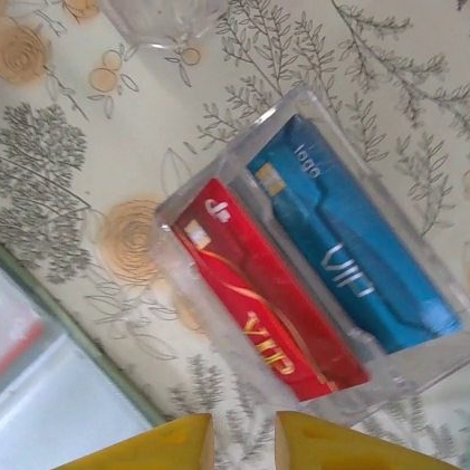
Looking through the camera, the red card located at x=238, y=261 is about 16.5 cm away.
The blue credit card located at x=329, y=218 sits 15.0 cm from the camera.
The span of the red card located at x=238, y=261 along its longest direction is 8.8 cm.
